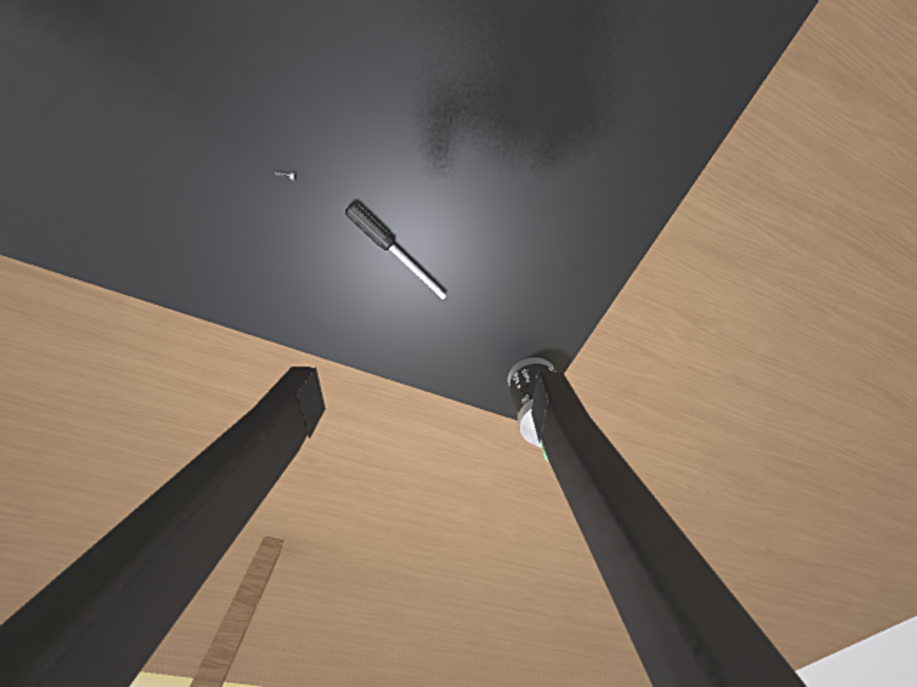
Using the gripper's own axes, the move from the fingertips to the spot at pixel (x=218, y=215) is 244 millimetres to the left, 18 millimetres up and 275 millimetres forward.
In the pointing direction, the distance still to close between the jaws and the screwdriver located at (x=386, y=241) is 262 millimetres.
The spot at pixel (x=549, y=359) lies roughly 351 millimetres from the fingertips.
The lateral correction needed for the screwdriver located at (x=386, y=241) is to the left.
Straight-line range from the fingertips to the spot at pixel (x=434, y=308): 293 millimetres.
